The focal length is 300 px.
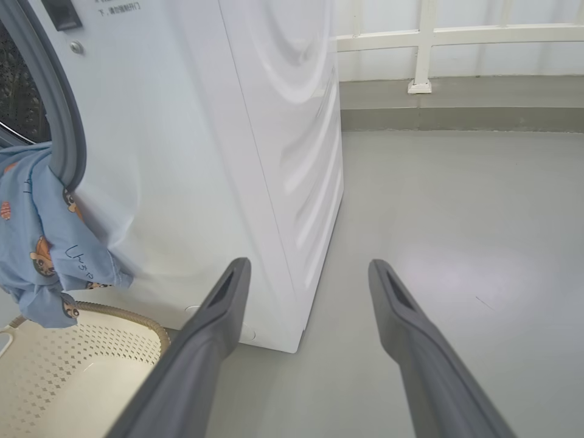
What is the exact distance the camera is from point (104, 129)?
0.253m

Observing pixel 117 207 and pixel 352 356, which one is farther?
pixel 352 356

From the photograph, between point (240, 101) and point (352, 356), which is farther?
point (352, 356)

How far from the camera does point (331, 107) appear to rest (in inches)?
19.79

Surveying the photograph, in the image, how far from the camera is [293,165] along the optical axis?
0.352m

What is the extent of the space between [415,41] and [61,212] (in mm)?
899

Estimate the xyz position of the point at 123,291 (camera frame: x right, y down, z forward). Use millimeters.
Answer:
(-250, 108, 443)

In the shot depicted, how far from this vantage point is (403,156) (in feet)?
2.616

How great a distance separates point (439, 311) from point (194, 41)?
488 millimetres

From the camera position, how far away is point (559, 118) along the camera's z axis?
744 millimetres

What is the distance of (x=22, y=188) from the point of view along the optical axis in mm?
318

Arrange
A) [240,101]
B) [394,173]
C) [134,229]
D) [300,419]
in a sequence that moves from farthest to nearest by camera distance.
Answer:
[394,173] → [300,419] → [134,229] → [240,101]

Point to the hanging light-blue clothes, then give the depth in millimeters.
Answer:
[26, 231], 314 millimeters

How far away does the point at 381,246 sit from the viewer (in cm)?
59.1

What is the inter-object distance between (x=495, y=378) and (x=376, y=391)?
16.1cm

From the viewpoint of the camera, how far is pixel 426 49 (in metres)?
0.803

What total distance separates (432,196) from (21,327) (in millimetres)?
789

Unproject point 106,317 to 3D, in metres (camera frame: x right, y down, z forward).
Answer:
(-0.263, 0.140, 0.423)
